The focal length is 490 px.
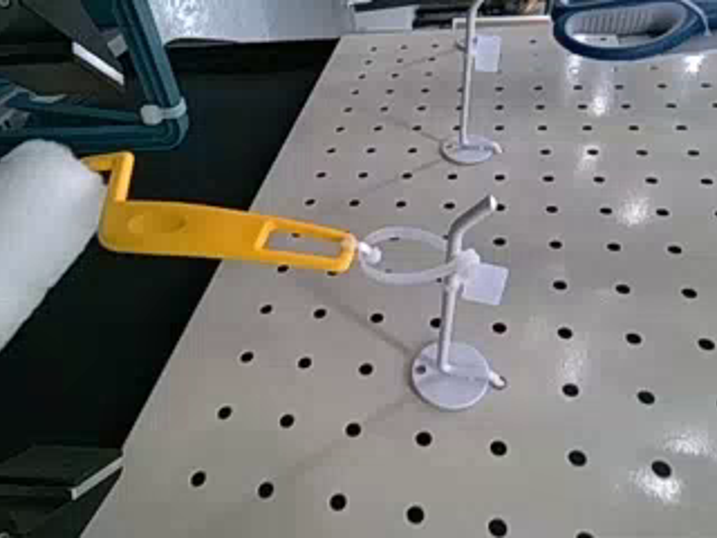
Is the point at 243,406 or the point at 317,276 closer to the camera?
the point at 243,406

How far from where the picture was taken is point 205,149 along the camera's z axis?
0.396 m

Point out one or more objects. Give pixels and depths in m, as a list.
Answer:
- hook [449, 303]: 0.168 m
- roller [23, 247]: 0.174 m

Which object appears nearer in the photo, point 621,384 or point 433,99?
point 621,384

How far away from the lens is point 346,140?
1.155 ft

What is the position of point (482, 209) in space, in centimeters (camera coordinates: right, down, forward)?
(3.4, -1.6, 13.1)

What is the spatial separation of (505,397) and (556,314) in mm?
52

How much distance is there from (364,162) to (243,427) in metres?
0.195

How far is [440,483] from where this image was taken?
0.179 metres

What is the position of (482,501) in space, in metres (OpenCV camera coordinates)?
(0.045, 0.084, 0.173)

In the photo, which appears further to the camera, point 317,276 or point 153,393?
point 317,276

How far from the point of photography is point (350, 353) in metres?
0.224

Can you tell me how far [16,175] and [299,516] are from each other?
16.6 centimetres

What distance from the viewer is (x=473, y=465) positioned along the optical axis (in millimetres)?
182

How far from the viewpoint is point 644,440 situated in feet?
0.593

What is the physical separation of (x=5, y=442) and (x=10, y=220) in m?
0.119

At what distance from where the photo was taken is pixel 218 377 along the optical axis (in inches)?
8.80

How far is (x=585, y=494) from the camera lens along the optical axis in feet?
0.559
